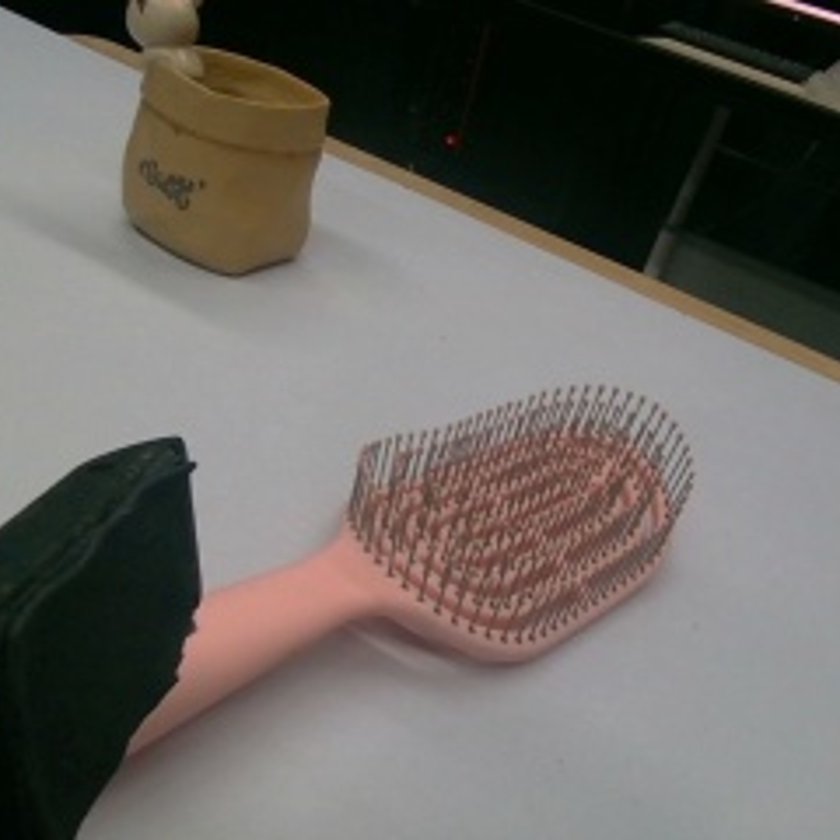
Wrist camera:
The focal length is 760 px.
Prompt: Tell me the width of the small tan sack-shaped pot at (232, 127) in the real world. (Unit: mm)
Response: Around 77 millimetres.

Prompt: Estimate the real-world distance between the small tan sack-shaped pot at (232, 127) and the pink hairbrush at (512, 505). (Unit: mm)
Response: Around 188 millimetres.

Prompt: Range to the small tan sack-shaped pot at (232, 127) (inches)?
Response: Around 11.8 inches.

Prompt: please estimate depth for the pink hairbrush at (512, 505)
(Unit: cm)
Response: Around 23.8 centimetres.

